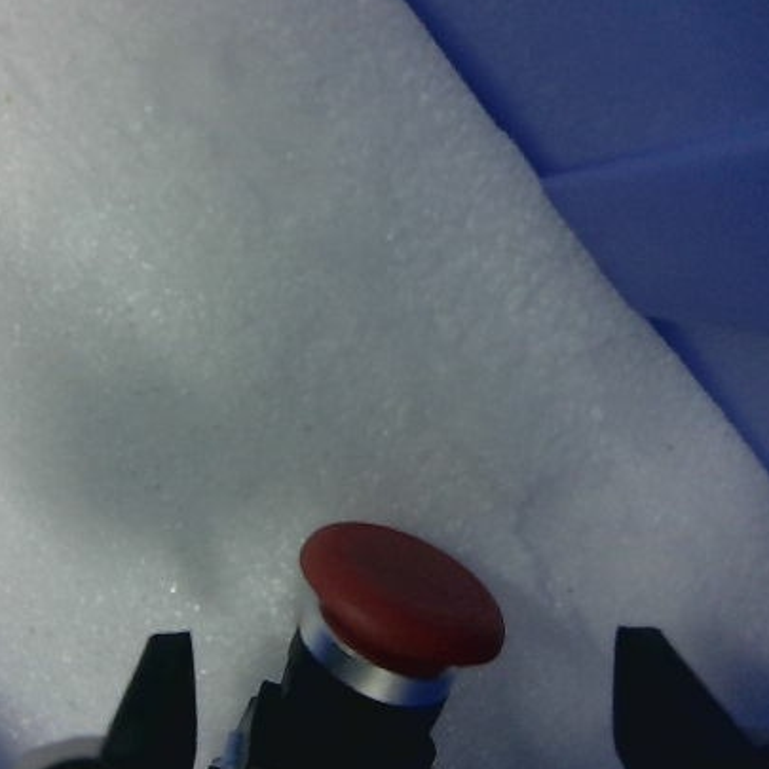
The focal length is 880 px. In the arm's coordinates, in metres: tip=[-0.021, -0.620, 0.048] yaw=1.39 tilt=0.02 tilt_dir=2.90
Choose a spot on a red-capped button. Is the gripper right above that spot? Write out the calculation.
Red-capped button: pixel (399, 600)
Where the gripper would land: (400, 668)
Error right in the picture ≈ -0.001 m
Error up in the picture ≈ 0.017 m
Picture right, in the arm's axes = (cos(yaw), sin(yaw)) = (cos(1.39), sin(1.39)) = (0.180, 0.984)
Picture up, in the arm's axes = (-sin(yaw), cos(yaw)) = (-0.984, 0.180)
Move = error right * picture right + error up * picture up = -0.001 * (0.180, 0.984) + 0.017 * (-0.984, 0.180) = (-0.017, 0.002) m
New position = tip + move = (-0.021, -0.620) + (-0.017, 0.002) = (-0.038, -0.618) m
Distance to move = sqrt((-0.017)^2 + 0.002^2) = 0.017 m
Lined up (within 0.02 m)? 0.017 < 0.02, so yes
